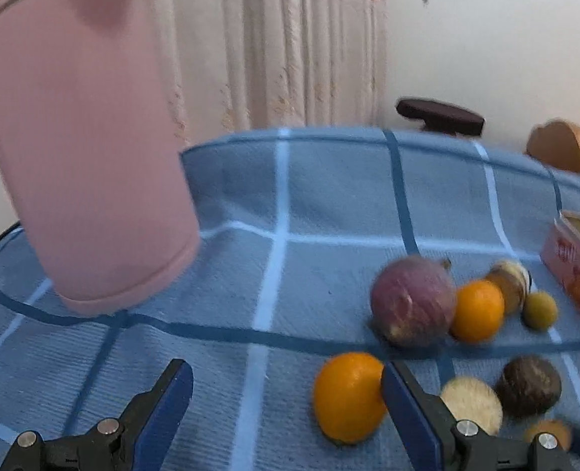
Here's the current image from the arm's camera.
> Quick check: how far is the surface at (158, 141) from the surface at (299, 122) in millimeters? Number only.
1337
> How far apart are the surface at (303, 467) and the surface at (354, 141) in real space, point to point in millimeters? Number only.
265
> What is the distance between the camera and the surface at (299, 122) in millimeters? Number only.
1422
> Estimate the distance from the camera to the surface at (354, 141). Use millimeters. Number only.
282
> what is distance of the surface at (379, 96) to the camera
Use millimeters. Number only.
2163
